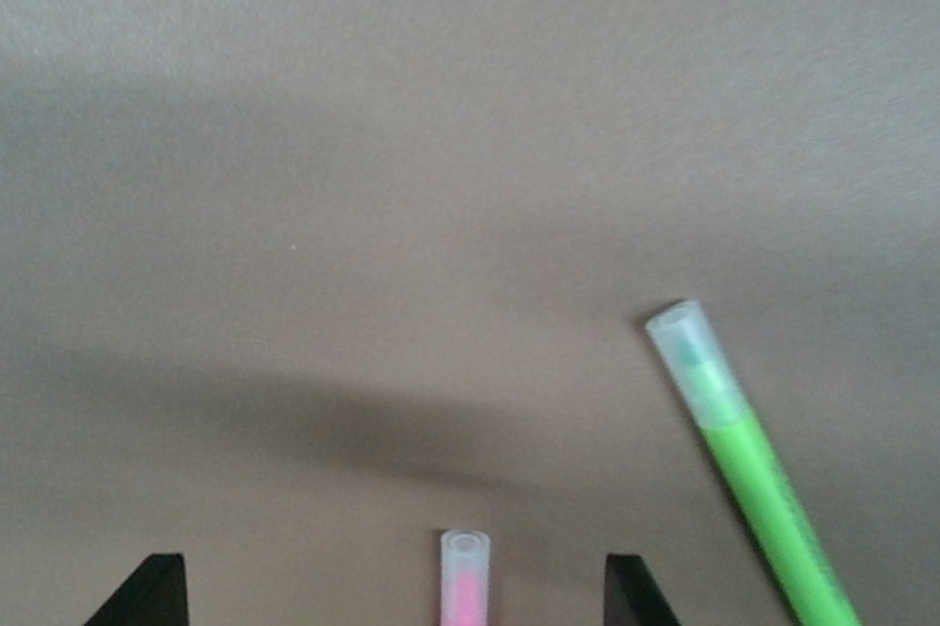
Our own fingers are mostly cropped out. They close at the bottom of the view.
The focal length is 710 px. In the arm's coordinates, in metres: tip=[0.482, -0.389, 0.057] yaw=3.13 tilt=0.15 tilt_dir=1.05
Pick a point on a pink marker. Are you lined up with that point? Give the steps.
Pink marker: pixel (462, 548)
Where the gripper would land: (424, 481)
Gap right in the image ≈ 0.012 m
Gap up in the image ≈ -0.023 m
Image right, in the arm's axes = (cos(yaw), sin(yaw)) = (cos(3.13), sin(3.13)) = (-1.000, 0.012)
Image up, in the arm's axes = (-sin(yaw), cos(yaw)) = (-0.012, -1.000)
Move = gap right · image right + gap up · image up = 0.012 · (-1.000, 0.012) + (-0.023) · (-0.012, -1.000) = (-0.012, 0.023) m
Goal = tip + move = (0.482, -0.389) + (-0.012, 0.023) = (0.470, -0.366) m
Length of the move = √((-0.012)² + 0.023²) = 0.026 m
Lined up (within 0.02 m)? 0.026 ≥ 0.02, so no
